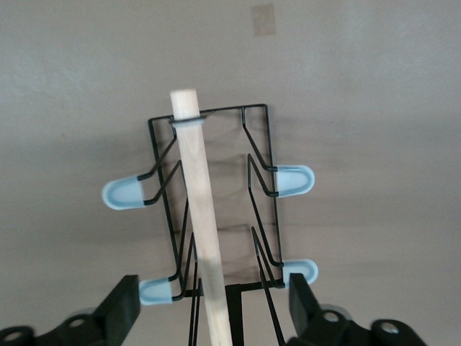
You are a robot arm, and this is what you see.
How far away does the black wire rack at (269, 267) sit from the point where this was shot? 35.8 centimeters
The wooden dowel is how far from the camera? 14.3 centimeters
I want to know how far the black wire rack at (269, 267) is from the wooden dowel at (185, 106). 27.3 centimeters
